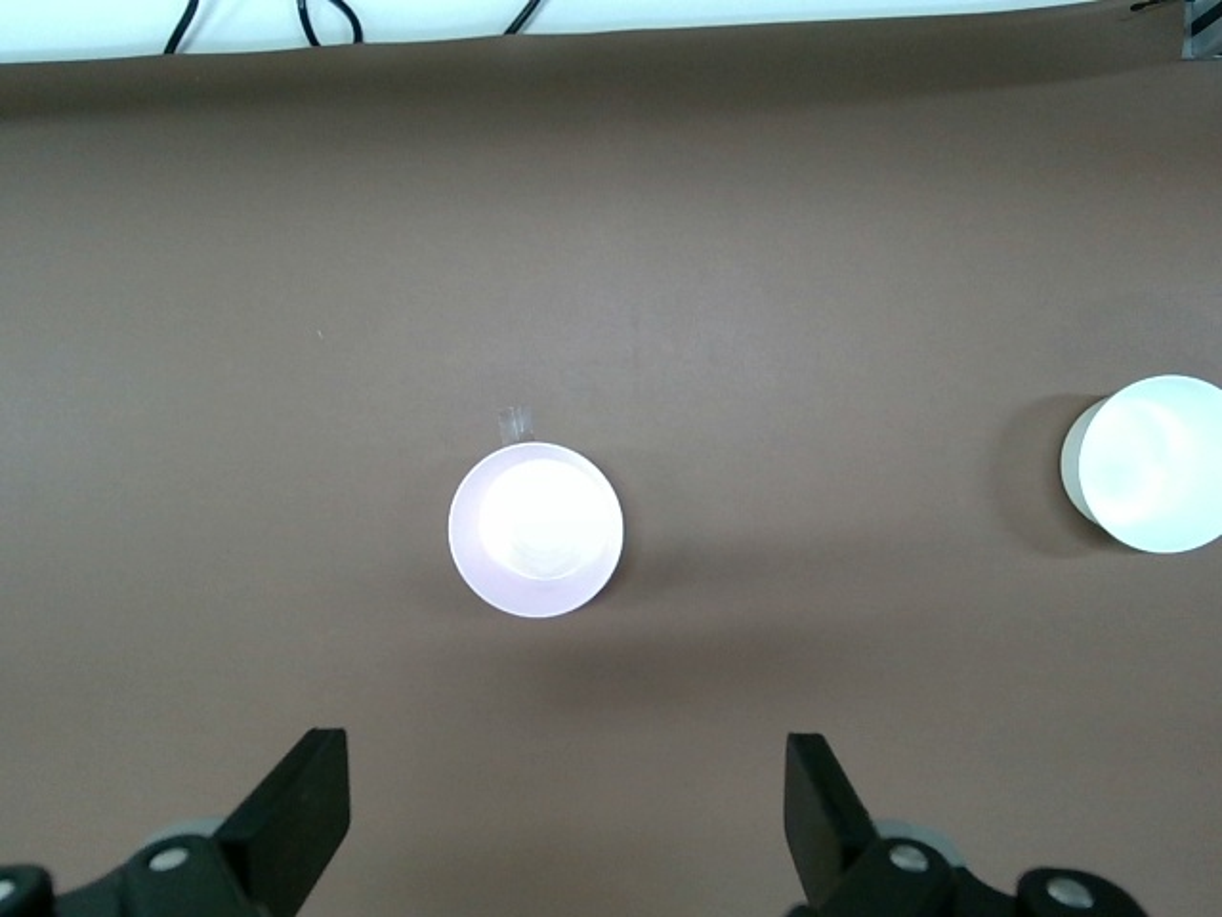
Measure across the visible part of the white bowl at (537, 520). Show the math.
True size ≈ 12.2 cm
Opposite edges: (474, 469), (597, 591)
Size in the image = √((597 − 474)² + (591 − 469)²) = 173 px
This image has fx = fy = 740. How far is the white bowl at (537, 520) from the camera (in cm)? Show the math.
Distance = focal length × true size ÷ size in the image = 740 × 12.2 ÷ 173 = 52.2 cm
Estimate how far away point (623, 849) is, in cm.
55.1
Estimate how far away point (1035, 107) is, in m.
0.526
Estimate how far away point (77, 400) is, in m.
0.550
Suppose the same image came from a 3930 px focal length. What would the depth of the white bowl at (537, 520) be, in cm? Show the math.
Distance = focal length × true size ÷ size in the image = 3930 × 12.2 ÷ 173 = 277.1 cm
